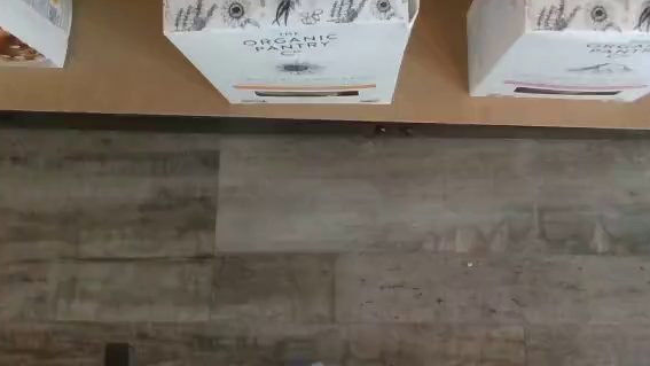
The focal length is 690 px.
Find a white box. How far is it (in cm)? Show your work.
Pixel: (292, 7)
Endpoints: (164, 6), (417, 6)
Apparent size = 417 - 164 = 253 px
Real size: about 12.3 cm
Distance = focal length * real size / apparent size = 690 * 12.3 / 253 = 33.5 cm
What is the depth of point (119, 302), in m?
0.55
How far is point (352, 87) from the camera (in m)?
0.45
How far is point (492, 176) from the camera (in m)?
0.57
